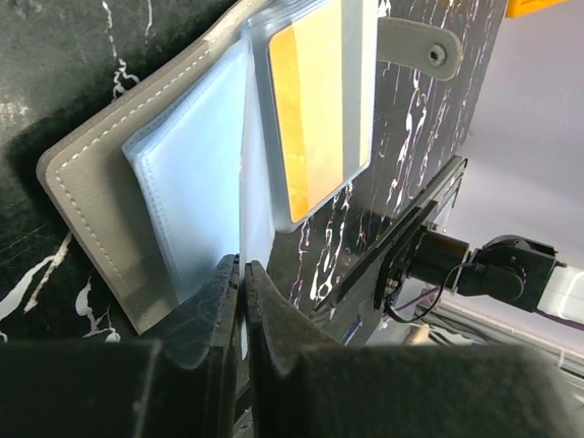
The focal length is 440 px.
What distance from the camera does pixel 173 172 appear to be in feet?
0.38

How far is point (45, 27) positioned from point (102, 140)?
0.091 feet

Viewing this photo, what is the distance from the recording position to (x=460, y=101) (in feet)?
1.86

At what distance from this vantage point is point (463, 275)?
1.658 ft

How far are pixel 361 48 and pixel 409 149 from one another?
0.821ft

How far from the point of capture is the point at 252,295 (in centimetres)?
10.7

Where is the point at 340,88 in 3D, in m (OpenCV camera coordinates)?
(0.019, -0.051, 0.173)

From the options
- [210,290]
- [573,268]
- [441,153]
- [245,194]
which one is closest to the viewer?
[210,290]

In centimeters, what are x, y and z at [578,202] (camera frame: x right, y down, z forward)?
(43.7, -2.5, 71.5)

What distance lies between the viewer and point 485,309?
827mm

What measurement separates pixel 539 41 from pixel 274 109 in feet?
2.13

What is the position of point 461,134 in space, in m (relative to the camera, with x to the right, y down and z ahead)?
(0.244, -0.123, 0.661)

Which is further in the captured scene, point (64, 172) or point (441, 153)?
point (441, 153)

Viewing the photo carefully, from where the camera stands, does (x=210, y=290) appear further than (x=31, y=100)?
Yes

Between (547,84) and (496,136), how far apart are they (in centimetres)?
10.0

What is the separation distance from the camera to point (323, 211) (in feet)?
0.87

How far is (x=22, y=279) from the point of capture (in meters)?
0.10

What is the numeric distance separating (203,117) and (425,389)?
106 millimetres

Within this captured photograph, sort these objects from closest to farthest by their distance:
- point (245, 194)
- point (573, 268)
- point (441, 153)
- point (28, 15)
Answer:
point (28, 15) → point (245, 194) → point (573, 268) → point (441, 153)

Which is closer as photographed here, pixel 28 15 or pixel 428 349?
pixel 428 349

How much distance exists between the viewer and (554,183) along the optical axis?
28.31 inches

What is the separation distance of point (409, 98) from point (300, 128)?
0.708ft

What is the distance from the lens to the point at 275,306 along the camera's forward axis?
0.322 ft
